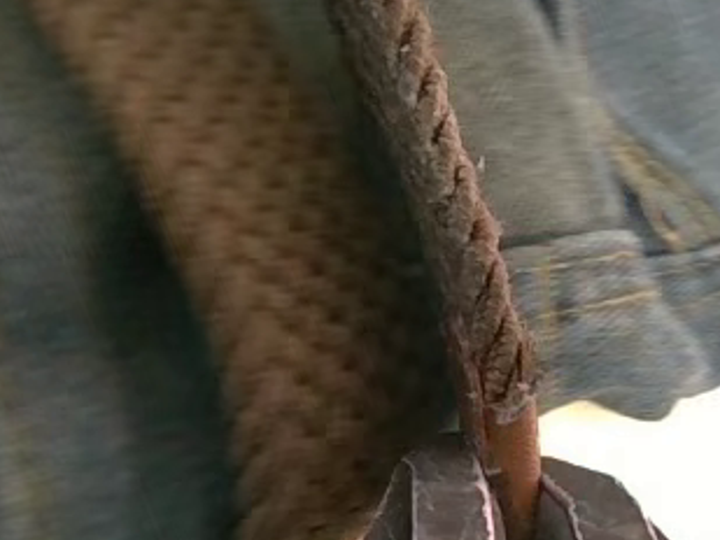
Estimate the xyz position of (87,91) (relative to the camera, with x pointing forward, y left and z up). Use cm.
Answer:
(10.7, 3.0, 1.9)

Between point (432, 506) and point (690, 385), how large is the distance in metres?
0.096

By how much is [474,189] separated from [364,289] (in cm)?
1.7

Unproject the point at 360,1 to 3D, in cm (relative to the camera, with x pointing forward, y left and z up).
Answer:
(10.2, 0.0, 2.8)

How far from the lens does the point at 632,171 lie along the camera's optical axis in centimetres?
15.7

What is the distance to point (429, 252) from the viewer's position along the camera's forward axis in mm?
97

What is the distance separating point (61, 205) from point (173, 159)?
1.3 centimetres

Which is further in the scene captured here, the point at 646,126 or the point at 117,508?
the point at 646,126

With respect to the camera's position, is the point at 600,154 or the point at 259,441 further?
the point at 600,154

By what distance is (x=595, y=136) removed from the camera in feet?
0.489

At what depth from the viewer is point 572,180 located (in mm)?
140

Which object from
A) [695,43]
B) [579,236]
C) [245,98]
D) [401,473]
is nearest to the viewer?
[401,473]

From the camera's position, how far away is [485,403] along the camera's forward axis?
8.8 centimetres

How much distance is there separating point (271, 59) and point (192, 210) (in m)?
0.023

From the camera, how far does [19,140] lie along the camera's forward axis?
0.103m

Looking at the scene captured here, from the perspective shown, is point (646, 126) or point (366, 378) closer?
point (366, 378)

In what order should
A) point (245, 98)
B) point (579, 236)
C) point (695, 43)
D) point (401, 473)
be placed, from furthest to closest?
point (695, 43), point (579, 236), point (245, 98), point (401, 473)

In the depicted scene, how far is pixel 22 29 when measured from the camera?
10.7cm

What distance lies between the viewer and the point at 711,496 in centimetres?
15.8

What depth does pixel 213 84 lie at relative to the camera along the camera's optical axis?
11.0 centimetres

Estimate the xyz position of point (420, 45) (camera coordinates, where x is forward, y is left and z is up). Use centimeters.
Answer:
(9.7, -0.6, 2.3)

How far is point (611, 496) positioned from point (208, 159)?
0.057m

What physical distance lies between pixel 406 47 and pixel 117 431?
0.051 m
